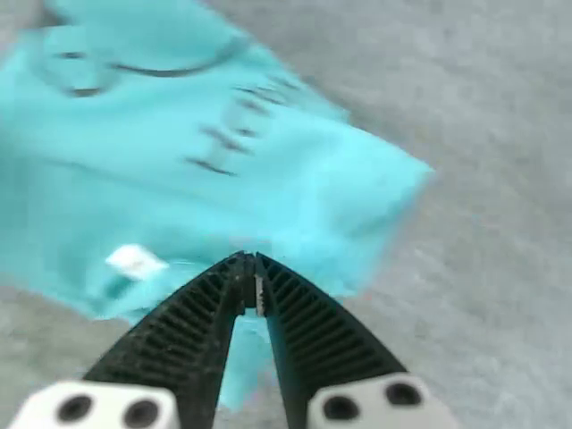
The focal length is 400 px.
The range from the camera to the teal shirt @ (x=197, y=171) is 193 millimeters.
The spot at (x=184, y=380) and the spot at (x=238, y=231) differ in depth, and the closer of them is the spot at (x=184, y=380).
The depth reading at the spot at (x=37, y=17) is 169 millimeters.
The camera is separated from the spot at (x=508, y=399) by 264 millimeters.
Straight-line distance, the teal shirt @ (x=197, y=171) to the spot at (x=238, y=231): 35 millimeters.
